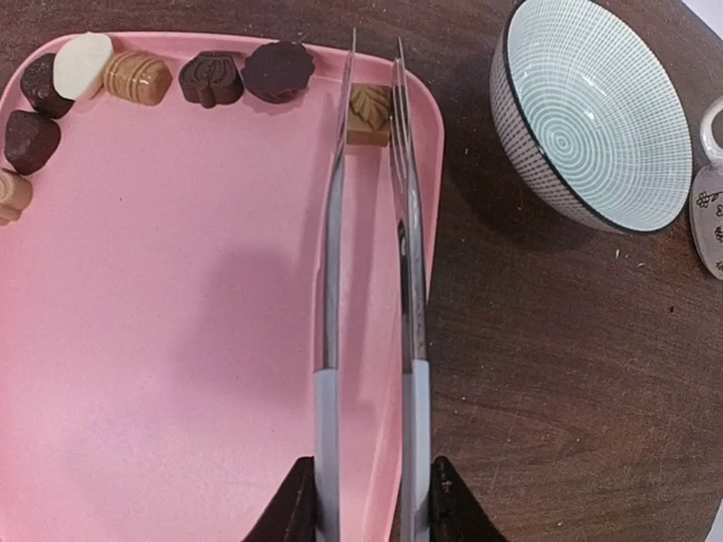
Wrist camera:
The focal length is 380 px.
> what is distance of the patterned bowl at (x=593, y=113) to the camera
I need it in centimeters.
16.7 cm
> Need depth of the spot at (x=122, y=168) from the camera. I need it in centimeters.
14.1 cm
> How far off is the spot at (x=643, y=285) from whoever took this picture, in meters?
0.189 m
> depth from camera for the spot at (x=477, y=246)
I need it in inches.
6.7 in
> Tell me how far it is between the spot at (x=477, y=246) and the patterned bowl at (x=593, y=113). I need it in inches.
3.9 in
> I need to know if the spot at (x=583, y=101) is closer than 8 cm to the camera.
No
